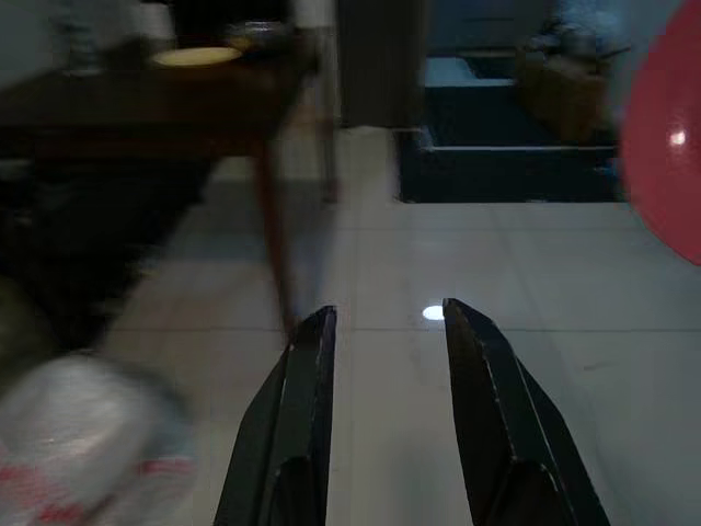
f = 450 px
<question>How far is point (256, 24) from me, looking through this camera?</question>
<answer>Approximately 1.242 metres.</answer>
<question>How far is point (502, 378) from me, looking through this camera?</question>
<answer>Approximately 0.079 metres.</answer>
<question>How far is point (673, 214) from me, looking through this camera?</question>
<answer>Approximately 0.299 metres.</answer>
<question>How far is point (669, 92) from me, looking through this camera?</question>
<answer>Approximately 0.298 metres.</answer>
